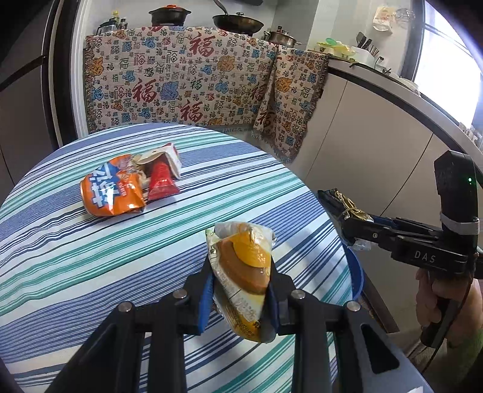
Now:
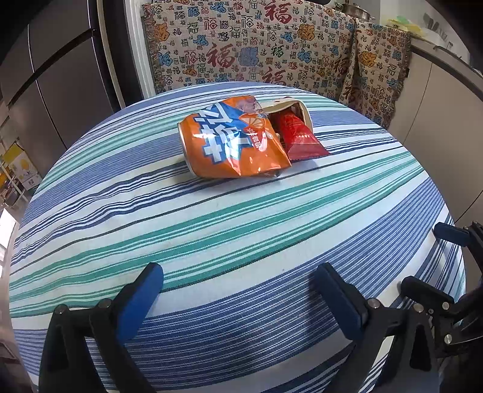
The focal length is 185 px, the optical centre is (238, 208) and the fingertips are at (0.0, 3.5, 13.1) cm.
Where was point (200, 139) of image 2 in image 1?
[90, 193]
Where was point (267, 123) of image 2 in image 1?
[133, 176]
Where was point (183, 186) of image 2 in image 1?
[88, 221]
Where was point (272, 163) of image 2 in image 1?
[132, 205]
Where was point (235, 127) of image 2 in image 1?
[112, 182]
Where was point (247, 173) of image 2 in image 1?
[117, 213]
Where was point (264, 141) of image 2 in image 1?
[128, 190]
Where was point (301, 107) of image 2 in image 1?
[167, 156]
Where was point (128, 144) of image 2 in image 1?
[58, 187]
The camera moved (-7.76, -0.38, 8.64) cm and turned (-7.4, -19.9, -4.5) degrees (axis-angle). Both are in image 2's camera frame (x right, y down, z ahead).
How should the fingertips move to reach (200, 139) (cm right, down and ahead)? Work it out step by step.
Match in image 1: (90, 193)
Lens distortion: too large to triangulate
Estimated depth ≈ 12.5 cm
Right of the camera ≈ -2.7 cm
Down from the camera ≈ -5.0 cm
From the fingertips = (right, down, depth) - fingertips = (-2.7, -5.0, 12.5) - (0.0, 3.5, 13.1) = (-2.7, -8.5, -0.6) cm
Between the fingers? no
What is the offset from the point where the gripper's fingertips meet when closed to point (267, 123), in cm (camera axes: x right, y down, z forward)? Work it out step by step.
Match in image 1: (133, 176)
Lens distortion: too large to triangulate
Estimated depth ≈ 14.4 cm
Right of the camera ≈ 2.5 cm
Down from the camera ≈ -7.2 cm
From the fingertips = (right, down, depth) - fingertips = (2.5, -7.2, 14.4) - (0.0, 3.5, 13.1) = (2.5, -10.7, 1.3) cm
Between the fingers? no
